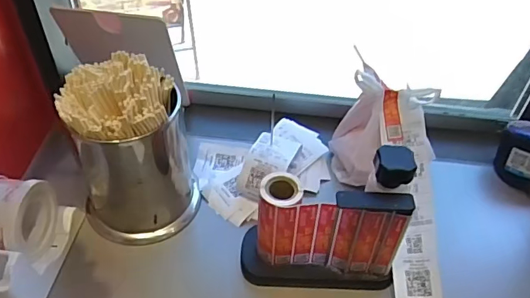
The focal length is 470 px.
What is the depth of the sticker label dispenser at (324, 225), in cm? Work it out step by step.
Endpoints: (247, 230), (407, 228)
Physical size ≈ 17.3 cm
Apparent size = √((407 - 247)² + (230 - 228)²) = 160 px
Distance from the camera = focal length × physical size / apparent size = 470 × 17.3 / 160 = 50.8 cm
